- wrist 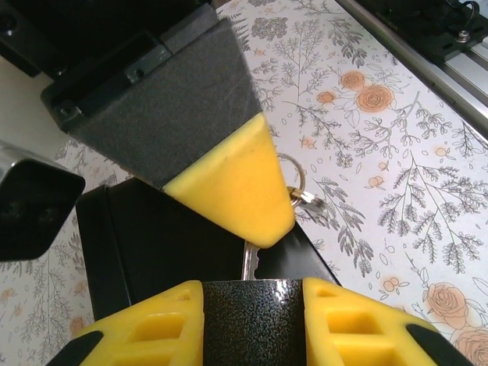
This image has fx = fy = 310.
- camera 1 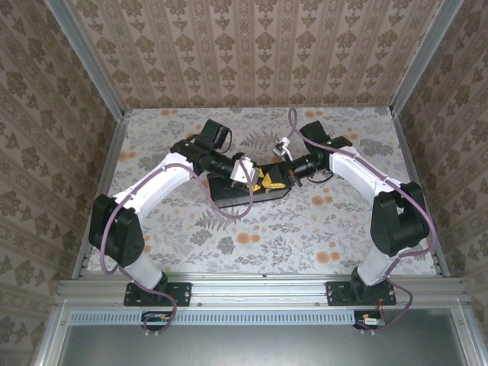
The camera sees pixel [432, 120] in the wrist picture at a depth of 12.2 inches.
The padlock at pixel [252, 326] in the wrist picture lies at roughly 3.2 inches from the camera.
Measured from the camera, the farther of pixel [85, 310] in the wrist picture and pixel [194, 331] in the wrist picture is pixel [85, 310] in the wrist picture.
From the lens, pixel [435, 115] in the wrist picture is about 12.3 inches away.
